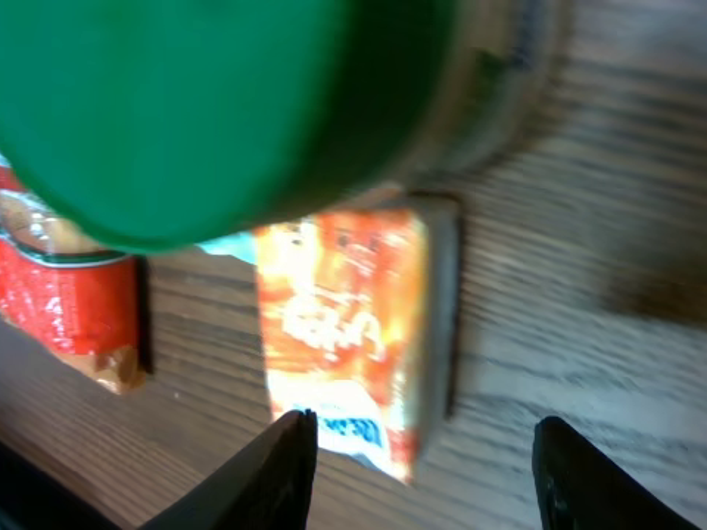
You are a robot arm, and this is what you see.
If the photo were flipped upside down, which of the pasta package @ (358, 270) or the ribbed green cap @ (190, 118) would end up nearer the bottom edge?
The ribbed green cap
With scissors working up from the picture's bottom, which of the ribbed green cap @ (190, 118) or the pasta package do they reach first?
The pasta package
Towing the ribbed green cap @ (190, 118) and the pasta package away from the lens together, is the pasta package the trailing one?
No
